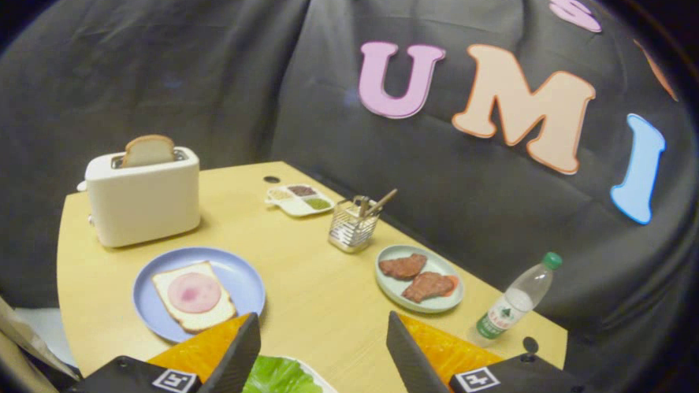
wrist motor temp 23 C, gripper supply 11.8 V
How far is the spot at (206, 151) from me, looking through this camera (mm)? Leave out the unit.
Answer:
911
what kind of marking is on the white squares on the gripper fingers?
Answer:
black-and-white square tag pattern
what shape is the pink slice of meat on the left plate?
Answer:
roughly round
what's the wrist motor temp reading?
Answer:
23 C
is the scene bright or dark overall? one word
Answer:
bright
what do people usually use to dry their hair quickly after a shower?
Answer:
a hair dryer
